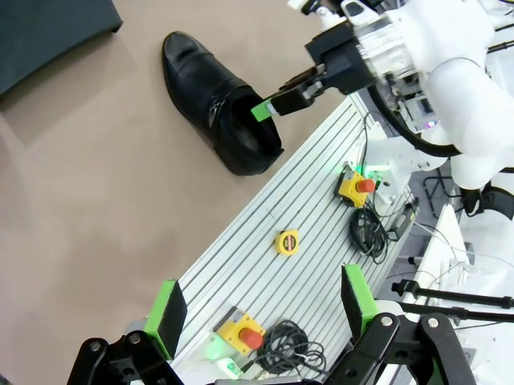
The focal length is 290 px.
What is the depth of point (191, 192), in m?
0.451
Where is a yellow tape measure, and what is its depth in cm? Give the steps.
Position in the image: (287, 241)
Edge pixels: (286, 230), (286, 255)
Size in the image = 255 - 230 = 25 px
Real size ≈ 6.0 cm
Distance from the camera = focal length * real size / size in the image = 290 * 6.0 / 25 = 69.6 cm
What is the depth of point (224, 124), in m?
0.405
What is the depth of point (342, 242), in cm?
82.7
